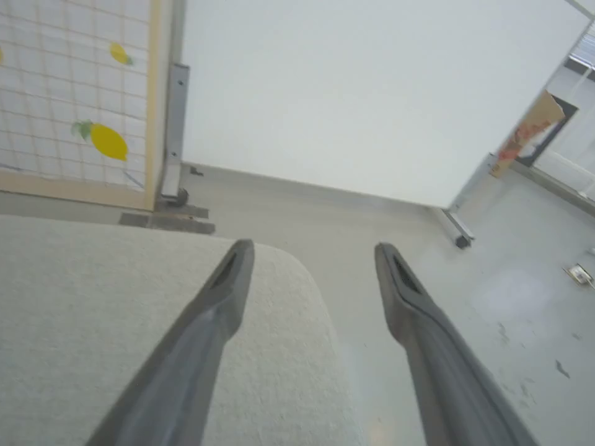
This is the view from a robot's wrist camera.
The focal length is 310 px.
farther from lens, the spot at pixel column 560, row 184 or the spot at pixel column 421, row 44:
the spot at pixel column 560, row 184
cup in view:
no
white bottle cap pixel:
not in the image
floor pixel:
column 525, row 322
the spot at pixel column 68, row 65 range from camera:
60 cm
